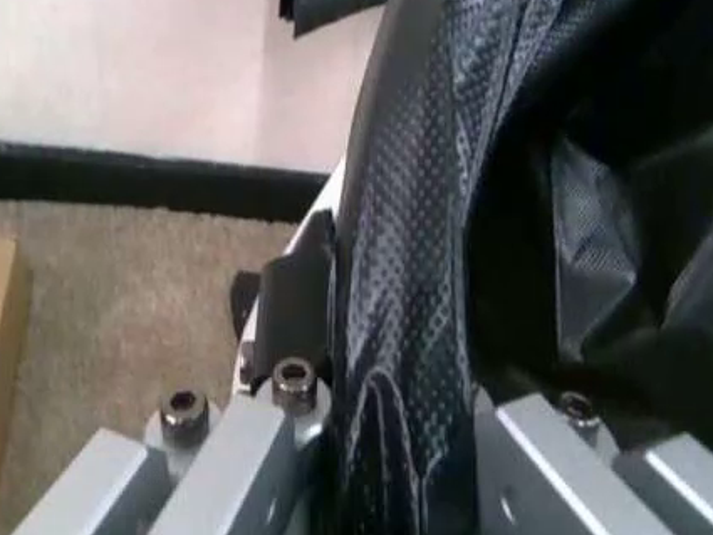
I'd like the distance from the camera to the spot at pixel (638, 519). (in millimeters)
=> 68
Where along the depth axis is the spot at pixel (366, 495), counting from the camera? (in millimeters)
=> 88
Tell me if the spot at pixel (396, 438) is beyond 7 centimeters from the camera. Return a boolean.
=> True
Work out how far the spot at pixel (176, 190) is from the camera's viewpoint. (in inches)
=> 19.7
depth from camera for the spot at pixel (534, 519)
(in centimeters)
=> 7.7
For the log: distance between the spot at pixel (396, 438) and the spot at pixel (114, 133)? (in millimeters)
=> 440
